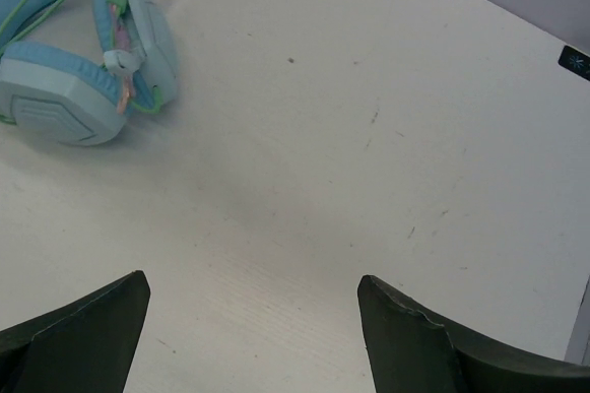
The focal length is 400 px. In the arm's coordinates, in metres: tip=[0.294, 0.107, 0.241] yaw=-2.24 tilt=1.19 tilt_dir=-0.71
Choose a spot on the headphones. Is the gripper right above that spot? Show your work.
Headphones: at (36, 86)
Spot straight below the gripper: (238, 331)
Error right in the picture ≈ -0.162 m
Error up in the picture ≈ 0.171 m
Picture right, in the arm's axes = (cos(yaw), sin(yaw)) = (cos(-2.24), sin(-2.24)) = (-0.620, -0.784)
Picture up, in the arm's axes = (-sin(yaw), cos(yaw)) = (0.784, -0.620)
Move = error right × picture right + error up × picture up = -0.162 × (-0.620, -0.784) + 0.171 × (0.784, -0.620) = (0.235, 0.021) m
Target = tip + move = (0.294, 0.107) + (0.235, 0.021) = (0.529, 0.128) m
Distance to move = √(0.235² + 0.021²) = 0.236 m
Lined up (within 0.02 m)? 0.236 ≥ 0.02, so no
